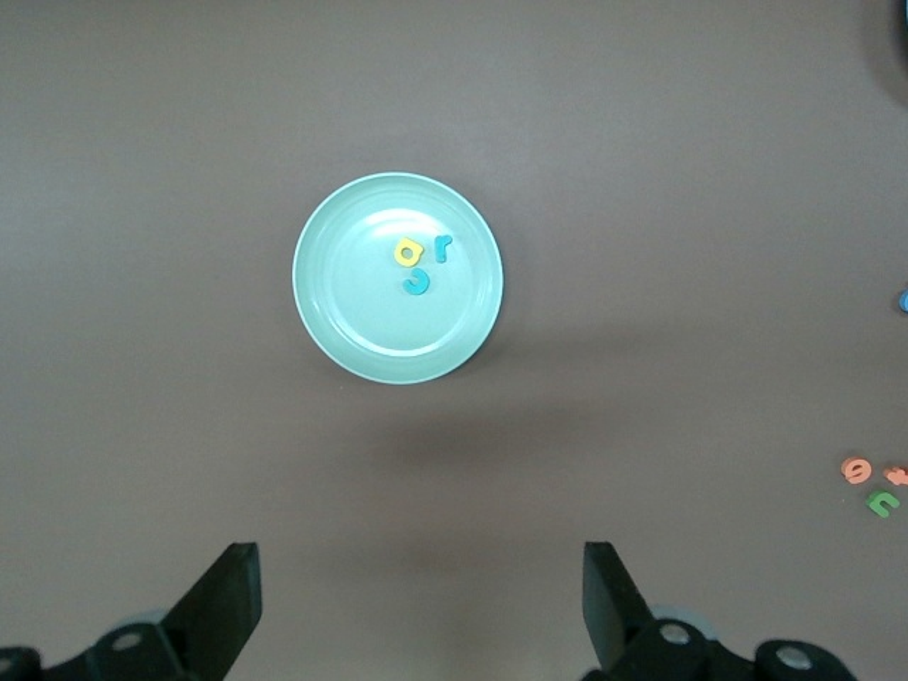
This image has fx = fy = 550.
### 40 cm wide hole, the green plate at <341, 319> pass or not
Yep.

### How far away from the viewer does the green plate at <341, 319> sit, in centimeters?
53.4

